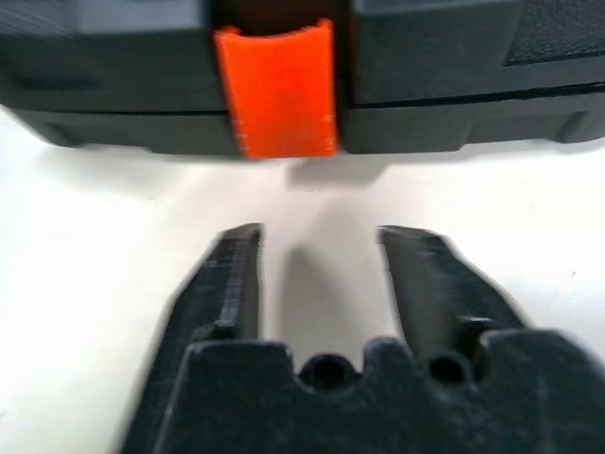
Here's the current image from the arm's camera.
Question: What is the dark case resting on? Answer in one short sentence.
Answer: The dark case is on a pale, flat surface.

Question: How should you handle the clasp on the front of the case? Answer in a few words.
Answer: Pry it gently, without forcing it.

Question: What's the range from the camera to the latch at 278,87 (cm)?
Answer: 9.0 centimetres

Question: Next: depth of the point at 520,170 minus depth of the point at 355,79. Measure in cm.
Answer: 2.4 centimetres

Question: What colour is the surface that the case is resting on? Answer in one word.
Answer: White

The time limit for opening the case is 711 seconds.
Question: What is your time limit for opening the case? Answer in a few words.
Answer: 711 seconds

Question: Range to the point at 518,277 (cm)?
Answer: 11.1 centimetres

